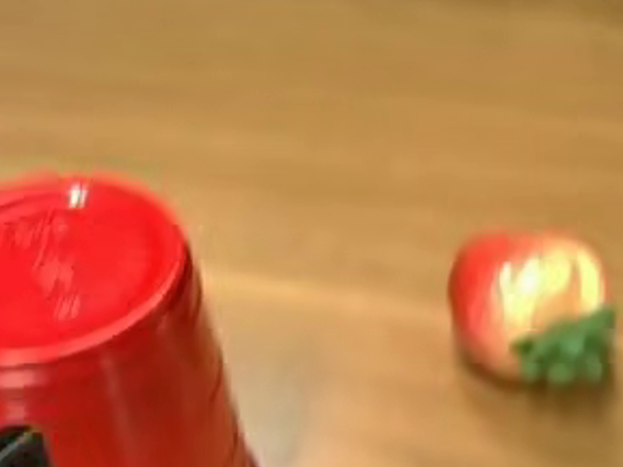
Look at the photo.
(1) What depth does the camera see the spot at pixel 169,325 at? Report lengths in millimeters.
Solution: 199 mm from the camera.
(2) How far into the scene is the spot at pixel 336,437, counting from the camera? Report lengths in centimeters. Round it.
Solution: 30 cm, roughly.
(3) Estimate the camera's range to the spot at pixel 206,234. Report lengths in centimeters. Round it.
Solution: Roughly 38 cm.
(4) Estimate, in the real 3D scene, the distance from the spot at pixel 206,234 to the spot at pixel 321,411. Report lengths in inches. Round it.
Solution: My estimate is 4 in.
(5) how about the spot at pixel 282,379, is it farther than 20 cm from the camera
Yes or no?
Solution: yes
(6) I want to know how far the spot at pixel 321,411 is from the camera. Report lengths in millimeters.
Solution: 306 mm.
